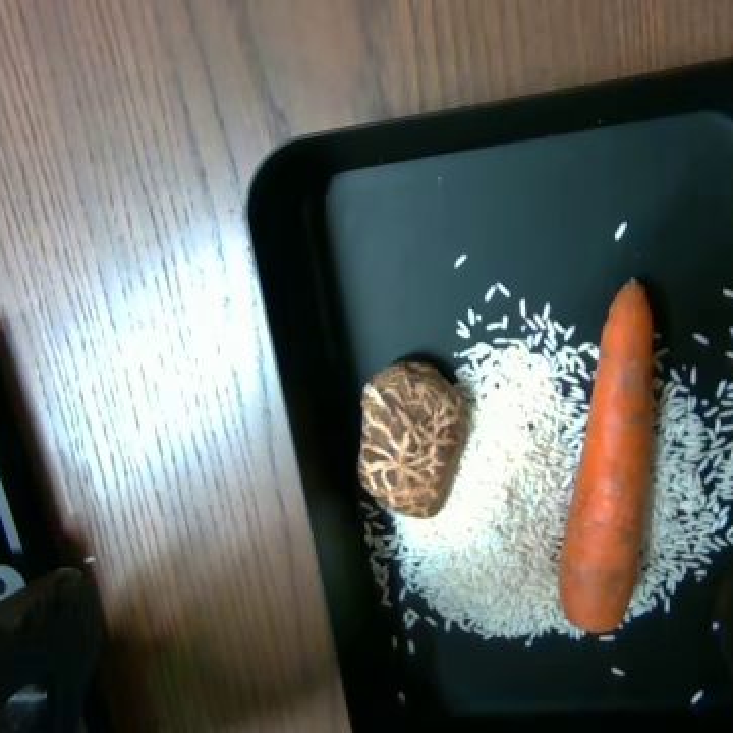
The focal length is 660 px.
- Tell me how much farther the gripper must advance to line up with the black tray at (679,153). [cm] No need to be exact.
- 18 centimeters
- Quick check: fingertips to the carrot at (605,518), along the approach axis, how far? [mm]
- 130 millimeters
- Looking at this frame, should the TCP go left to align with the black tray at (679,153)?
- nope
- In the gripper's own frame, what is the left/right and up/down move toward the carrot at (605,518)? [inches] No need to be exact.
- right: 3 inches, then down: 4 inches
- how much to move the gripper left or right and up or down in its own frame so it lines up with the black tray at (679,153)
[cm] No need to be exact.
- right: 10 centimeters, then up: 4 centimeters
